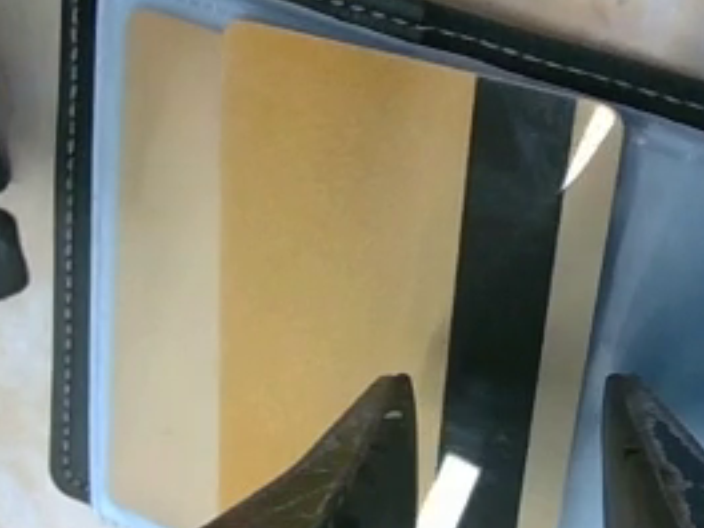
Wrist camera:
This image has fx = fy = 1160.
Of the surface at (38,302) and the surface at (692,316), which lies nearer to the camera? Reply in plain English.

Looks like the surface at (692,316).

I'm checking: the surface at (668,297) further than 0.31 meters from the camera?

no

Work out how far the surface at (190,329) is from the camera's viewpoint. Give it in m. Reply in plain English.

About 0.180 meters.

